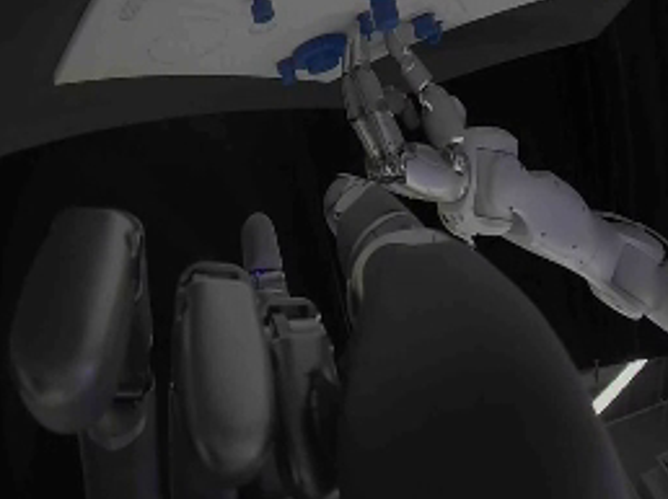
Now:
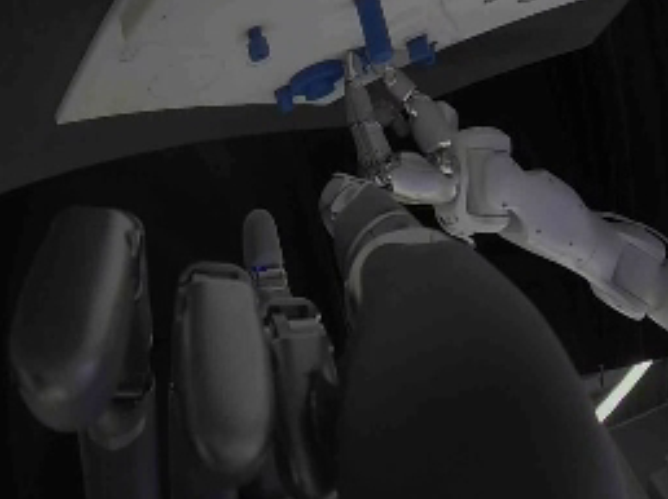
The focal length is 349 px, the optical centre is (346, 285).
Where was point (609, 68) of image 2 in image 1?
[615, 65]
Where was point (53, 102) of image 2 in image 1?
[52, 60]
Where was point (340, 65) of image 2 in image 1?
[345, 39]
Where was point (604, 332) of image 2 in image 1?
[601, 329]
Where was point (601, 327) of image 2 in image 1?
[599, 325]
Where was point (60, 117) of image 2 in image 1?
[59, 77]
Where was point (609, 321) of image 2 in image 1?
[607, 320]
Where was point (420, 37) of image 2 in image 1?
[427, 14]
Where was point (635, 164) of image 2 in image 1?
[637, 162]
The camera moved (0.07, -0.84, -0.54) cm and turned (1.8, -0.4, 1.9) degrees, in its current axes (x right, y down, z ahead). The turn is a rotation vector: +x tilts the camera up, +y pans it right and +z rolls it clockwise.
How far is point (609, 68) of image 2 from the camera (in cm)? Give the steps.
Same point in image 1: (615, 65)
Lens distortion: too large to triangulate
Depth by eye ≈ 106.0 cm
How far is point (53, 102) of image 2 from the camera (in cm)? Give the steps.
Same point in image 1: (52, 60)
Lens distortion: too large to triangulate
Depth by eye ≈ 17.5 cm
